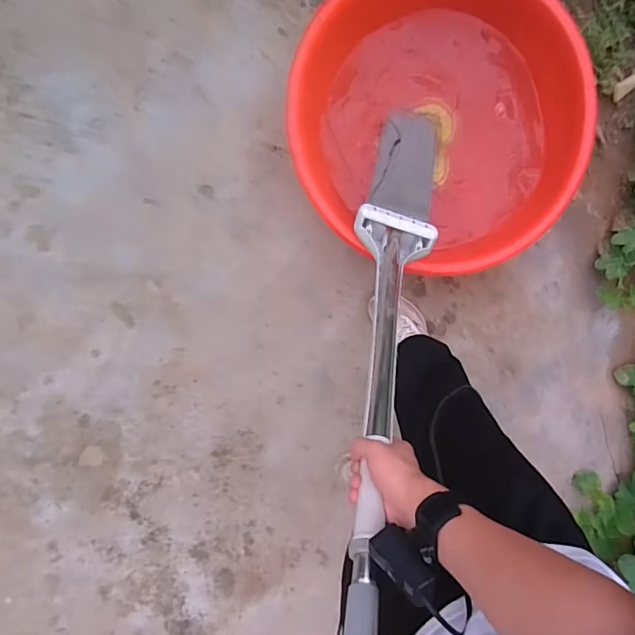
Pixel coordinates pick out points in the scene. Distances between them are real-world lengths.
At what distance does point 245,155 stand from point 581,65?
763 mm

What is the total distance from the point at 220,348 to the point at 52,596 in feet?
2.701

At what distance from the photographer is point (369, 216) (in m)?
0.875

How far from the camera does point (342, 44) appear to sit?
3.420ft

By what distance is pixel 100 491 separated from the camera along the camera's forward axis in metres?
1.313

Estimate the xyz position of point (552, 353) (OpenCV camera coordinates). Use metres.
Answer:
(0.622, 0.097, 1.221)

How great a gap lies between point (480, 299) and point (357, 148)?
1.554 feet

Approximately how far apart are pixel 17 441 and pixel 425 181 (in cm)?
118.2

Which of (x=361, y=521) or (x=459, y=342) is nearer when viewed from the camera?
(x=361, y=521)

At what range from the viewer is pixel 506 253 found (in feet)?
3.389

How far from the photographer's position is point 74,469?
1306 mm

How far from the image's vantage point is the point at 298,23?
120.6 cm

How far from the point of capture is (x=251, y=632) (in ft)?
4.279

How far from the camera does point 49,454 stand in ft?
4.256

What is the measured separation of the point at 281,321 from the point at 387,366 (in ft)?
2.098

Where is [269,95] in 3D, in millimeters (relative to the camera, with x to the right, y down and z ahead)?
(-107, -520, 1226)

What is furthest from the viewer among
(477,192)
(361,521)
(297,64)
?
(477,192)

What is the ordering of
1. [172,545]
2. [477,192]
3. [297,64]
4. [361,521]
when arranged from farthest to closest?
[172,545] > [477,192] > [297,64] > [361,521]

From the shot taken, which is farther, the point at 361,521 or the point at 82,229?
the point at 82,229

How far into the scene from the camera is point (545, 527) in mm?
464

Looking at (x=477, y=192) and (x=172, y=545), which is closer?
(x=477, y=192)

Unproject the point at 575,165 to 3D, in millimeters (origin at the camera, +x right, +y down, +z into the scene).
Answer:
(560, -327, 1034)

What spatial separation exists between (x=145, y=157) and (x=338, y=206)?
0.502 metres
